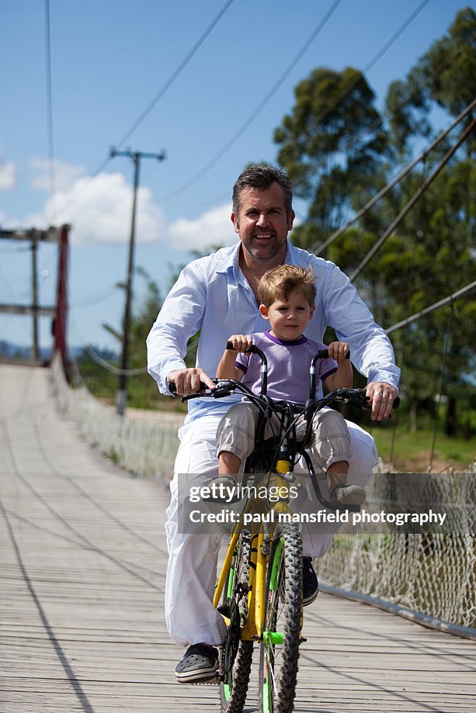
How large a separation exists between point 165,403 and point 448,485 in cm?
2790

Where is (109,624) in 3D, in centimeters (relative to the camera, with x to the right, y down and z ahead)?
(-44, 92, 362)

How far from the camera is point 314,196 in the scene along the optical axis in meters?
25.6

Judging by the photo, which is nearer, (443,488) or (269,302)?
(269,302)

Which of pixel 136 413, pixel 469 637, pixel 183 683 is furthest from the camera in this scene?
pixel 136 413

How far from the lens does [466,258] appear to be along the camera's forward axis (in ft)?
71.1

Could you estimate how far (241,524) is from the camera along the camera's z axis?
2.22 metres

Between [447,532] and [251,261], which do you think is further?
[447,532]

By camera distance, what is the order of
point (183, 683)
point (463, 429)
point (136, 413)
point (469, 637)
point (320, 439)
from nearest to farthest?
point (320, 439) → point (183, 683) → point (469, 637) → point (463, 429) → point (136, 413)

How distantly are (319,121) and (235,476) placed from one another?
85.0ft

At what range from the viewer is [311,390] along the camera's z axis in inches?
82.4

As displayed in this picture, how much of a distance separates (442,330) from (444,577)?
1858cm

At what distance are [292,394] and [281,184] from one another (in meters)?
0.55

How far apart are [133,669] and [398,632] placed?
1259mm

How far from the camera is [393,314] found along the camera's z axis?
2267cm

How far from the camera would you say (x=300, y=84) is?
28.2 meters

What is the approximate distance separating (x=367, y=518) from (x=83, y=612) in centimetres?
167

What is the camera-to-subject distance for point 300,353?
223 centimetres

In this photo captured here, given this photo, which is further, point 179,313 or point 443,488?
point 443,488

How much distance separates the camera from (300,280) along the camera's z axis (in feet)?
6.99

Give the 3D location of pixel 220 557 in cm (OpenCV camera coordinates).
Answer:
(-10, 113, 598)

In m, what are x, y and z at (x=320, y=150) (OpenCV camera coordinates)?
(2.07, -5.19, 26.83)

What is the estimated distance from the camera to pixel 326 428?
210 centimetres
